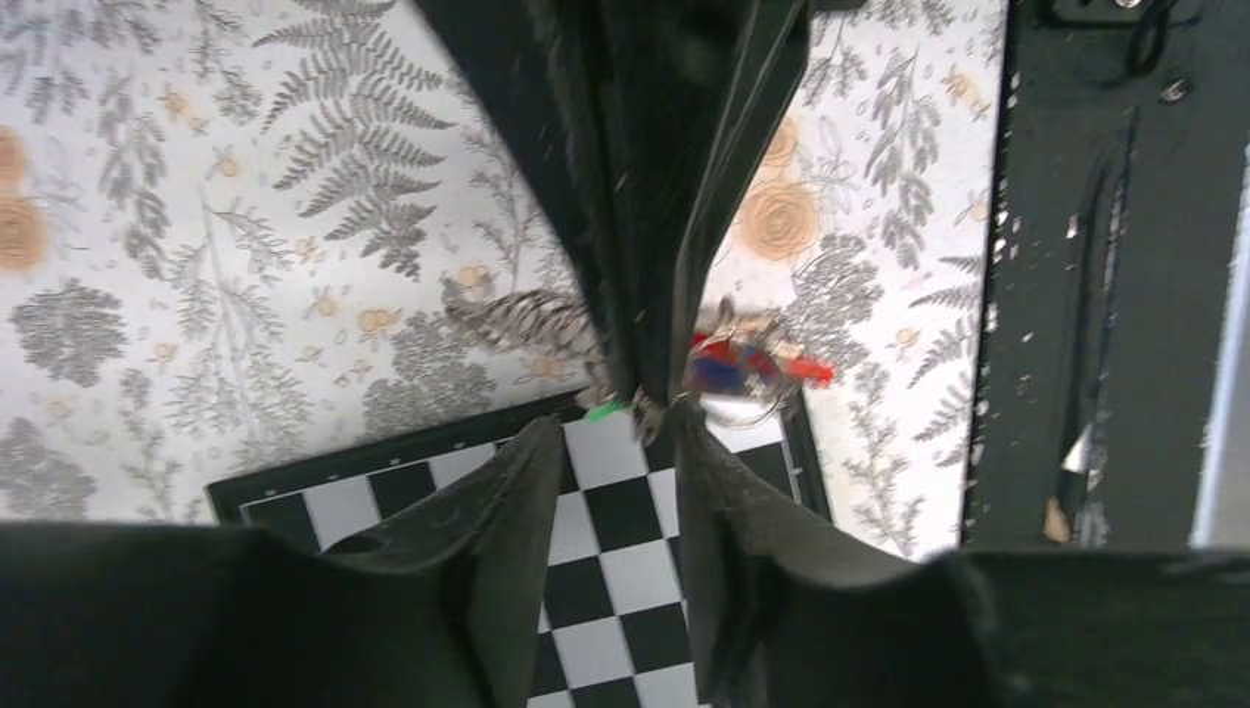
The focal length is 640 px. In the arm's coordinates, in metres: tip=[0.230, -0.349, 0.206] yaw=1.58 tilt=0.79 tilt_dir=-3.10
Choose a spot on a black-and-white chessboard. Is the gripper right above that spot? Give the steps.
Black-and-white chessboard: at (613, 642)
Going straight down, the gripper lands at: (635, 367)
Error right in the image ≈ -0.011 m
Error up in the image ≈ -0.147 m
Image right, in the arm's axes = (cos(yaw), sin(yaw)) = (cos(1.58), sin(1.58)) = (-0.009, 1.000)
Image up, in the arm's axes = (-sin(yaw), cos(yaw)) = (-1.000, -0.009)
Move = error right × image right + error up × image up = -0.011 × (-0.009, 1.000) + (-0.147) × (-1.000, -0.009) = (0.147, -0.010) m
New position = tip + move = (0.230, -0.349) + (0.147, -0.010) = (0.377, -0.359) m
Distance to move = √(0.147² + (-0.010)²) = 0.147 m
Lined up (within 0.02 m)? 0.147 ≥ 0.02, so no
